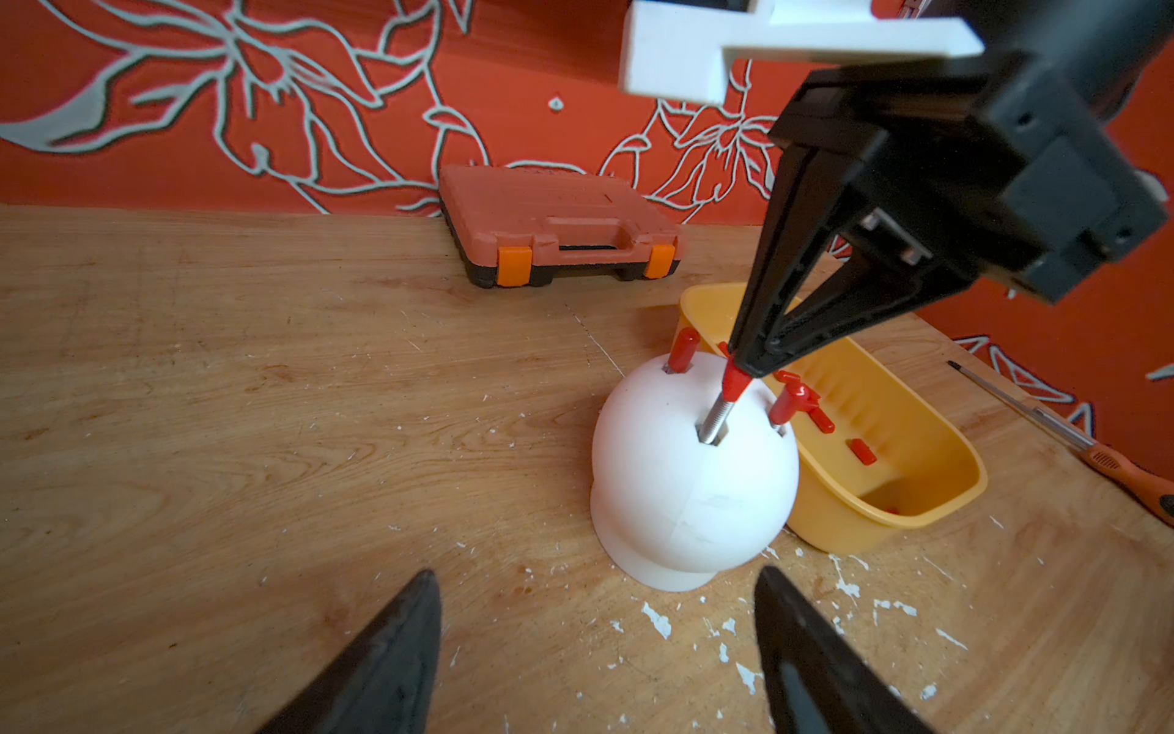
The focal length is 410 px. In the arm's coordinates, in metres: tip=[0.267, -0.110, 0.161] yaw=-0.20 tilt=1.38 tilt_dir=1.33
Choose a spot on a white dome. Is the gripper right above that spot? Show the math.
White dome: pixel (693, 483)
Where the gripper would land: below the image
Error right in the image ≈ 0.058 m
Error up in the image ≈ 0.073 m
Image right, in the arm's axes = (cos(yaw), sin(yaw)) = (cos(-0.20), sin(-0.20)) = (0.980, -0.199)
Image up, in the arm's axes = (-sin(yaw), cos(yaw)) = (0.199, 0.980)
Move = error right · image right + error up · image up = 0.058 · (0.980, -0.199) + 0.073 · (0.199, 0.980) = (0.071, 0.060) m
Goal = tip + move = (0.267, -0.110) + (0.071, 0.060) = (0.338, -0.050) m
Distance to move = √(0.071² + 0.060²) = 0.093 m
Lined up (within 0.02 m)? 0.093 ≥ 0.02, so no
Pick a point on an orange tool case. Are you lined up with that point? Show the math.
Orange tool case: pixel (551, 222)
Where the gripper would land: below the image
Error right in the image ≈ -0.031 m
Error up in the image ≈ 0.390 m
Image right, in the arm's axes = (cos(yaw), sin(yaw)) = (cos(-0.20), sin(-0.20)) = (0.980, -0.199)
Image up, in the arm's axes = (-sin(yaw), cos(yaw)) = (0.199, 0.980)
Move = error right · image right + error up · image up = -0.031 · (0.980, -0.199) + 0.390 · (0.199, 0.980) = (0.047, 0.388) m
Goal = tip + move = (0.267, -0.110) + (0.047, 0.388) = (0.314, 0.278) m
Distance to move = √(0.047² + 0.388²) = 0.391 m
Lined up (within 0.02 m)? 0.391 ≥ 0.02, so no
